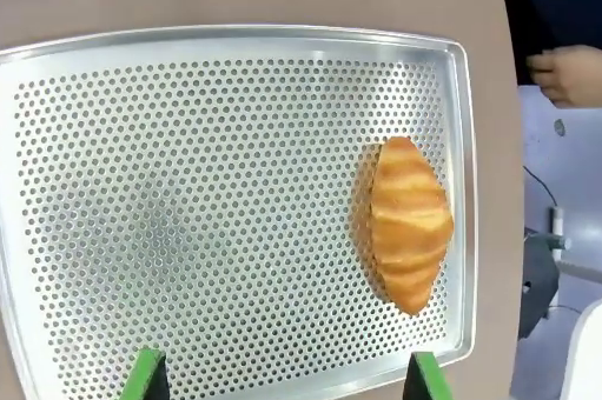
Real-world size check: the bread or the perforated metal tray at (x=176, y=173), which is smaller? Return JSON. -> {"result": "bread"}
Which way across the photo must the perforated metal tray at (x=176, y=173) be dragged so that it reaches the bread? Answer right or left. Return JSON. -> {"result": "right"}
